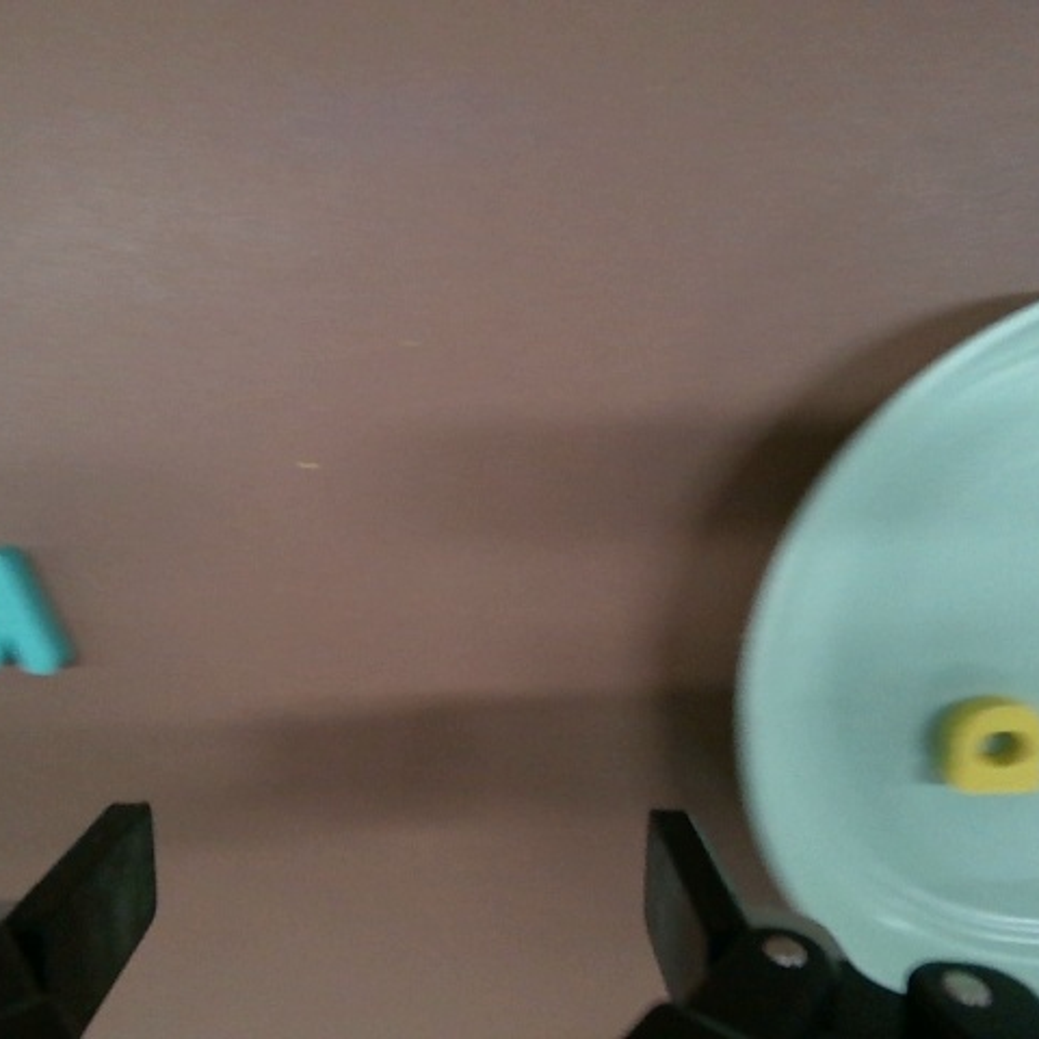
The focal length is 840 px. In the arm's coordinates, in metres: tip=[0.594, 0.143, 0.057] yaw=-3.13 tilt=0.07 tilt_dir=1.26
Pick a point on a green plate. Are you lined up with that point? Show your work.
Green plate: at (964, 561)
Where the gripper would land: (424, 704)
Gap right in the image ≈ 0.136 m
Gap up in the image ≈ 0.039 m
Image right, in the arm's axes = (cos(yaw), sin(yaw)) = (cos(-3.13), sin(-3.13)) = (-1.000, -0.012)
Image up, in the arm's axes = (-sin(yaw), cos(yaw)) = (0.012, -1.000)
Move = gap right × image right + gap up × image up = 0.136 × (-1.000, -0.012) + 0.039 × (0.012, -1.000) = (-0.136, -0.041) m
New position = tip + move = (0.594, 0.143) + (-0.136, -0.041) = (0.458, 0.102) m
Length of the move = √((-0.136)² + (-0.041)²) = 0.142 m
Lined up (within 0.02 m)? 0.142 ≥ 0.02, so no
